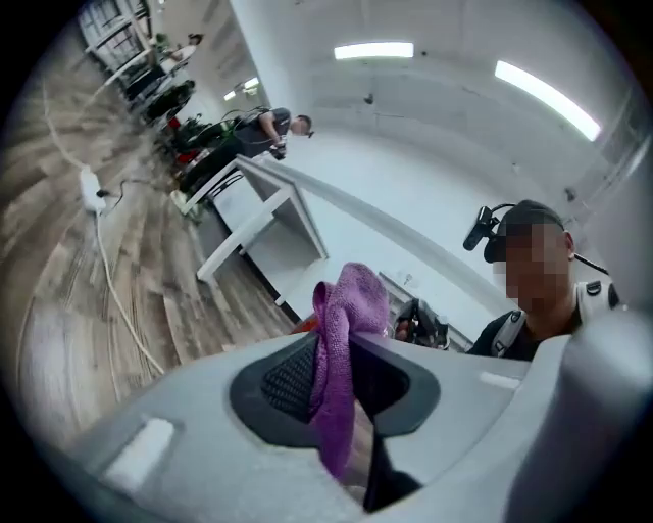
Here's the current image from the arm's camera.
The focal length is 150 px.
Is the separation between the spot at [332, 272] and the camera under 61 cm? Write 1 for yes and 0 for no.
0
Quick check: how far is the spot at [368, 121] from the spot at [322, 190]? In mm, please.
Somewhere around 1643 mm.
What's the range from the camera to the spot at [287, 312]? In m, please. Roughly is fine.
1.44 m.
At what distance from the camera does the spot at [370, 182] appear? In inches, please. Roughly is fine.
Maybe 70 in.
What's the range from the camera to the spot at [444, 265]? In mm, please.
Roughly 1309 mm from the viewpoint.
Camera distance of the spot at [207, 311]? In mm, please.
It's 549 mm away.
